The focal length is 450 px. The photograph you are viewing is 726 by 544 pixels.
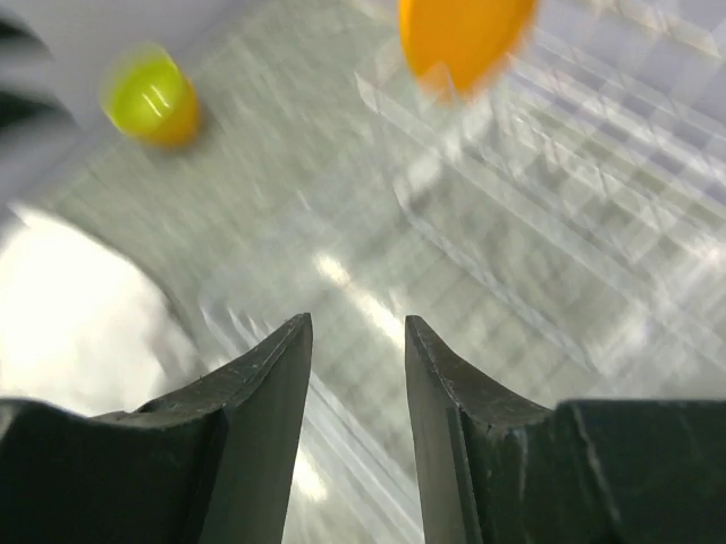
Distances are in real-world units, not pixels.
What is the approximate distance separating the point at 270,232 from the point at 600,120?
395 mm

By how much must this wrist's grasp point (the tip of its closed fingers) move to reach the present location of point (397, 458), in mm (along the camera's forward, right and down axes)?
(275, 30, 162)

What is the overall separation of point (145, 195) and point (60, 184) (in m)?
0.17

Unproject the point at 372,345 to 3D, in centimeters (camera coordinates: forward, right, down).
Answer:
(47.0, 0.1, 7.9)

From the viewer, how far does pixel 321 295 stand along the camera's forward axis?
1.656 feet

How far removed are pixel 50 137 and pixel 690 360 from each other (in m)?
0.85

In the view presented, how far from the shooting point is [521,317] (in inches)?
17.54

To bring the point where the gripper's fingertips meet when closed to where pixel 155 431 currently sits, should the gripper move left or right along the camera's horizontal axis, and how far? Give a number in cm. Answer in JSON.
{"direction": "left", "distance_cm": 1.7}

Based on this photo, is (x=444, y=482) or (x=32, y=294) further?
(x=32, y=294)

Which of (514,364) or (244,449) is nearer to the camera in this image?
(244,449)

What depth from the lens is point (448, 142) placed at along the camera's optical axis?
21.25 inches

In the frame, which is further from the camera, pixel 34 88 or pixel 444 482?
pixel 34 88

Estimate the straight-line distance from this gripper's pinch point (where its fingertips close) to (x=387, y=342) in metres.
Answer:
0.32

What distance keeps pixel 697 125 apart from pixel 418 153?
0.28 meters

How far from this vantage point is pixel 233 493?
0.229 feet

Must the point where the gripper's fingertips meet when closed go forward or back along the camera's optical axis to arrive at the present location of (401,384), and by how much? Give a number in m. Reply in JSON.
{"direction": "forward", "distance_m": 0.300}

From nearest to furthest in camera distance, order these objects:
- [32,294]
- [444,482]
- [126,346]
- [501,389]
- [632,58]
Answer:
[444,482], [501,389], [632,58], [126,346], [32,294]

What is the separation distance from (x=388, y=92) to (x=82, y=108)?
0.46m

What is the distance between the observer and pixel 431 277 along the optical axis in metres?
0.48

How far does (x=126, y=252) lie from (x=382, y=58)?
0.44m

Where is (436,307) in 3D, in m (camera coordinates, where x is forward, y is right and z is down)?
(0.469, 0.068, 0.040)

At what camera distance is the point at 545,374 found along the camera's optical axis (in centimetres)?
42.2

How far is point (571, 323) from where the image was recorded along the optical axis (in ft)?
1.42

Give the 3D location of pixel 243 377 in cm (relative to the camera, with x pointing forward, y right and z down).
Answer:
(9.1, -2.6, 2.2)

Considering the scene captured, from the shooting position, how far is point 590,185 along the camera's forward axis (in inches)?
18.69

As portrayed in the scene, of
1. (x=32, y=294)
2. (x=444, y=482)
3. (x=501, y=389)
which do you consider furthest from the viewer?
(x=32, y=294)

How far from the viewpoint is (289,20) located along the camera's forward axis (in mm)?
684
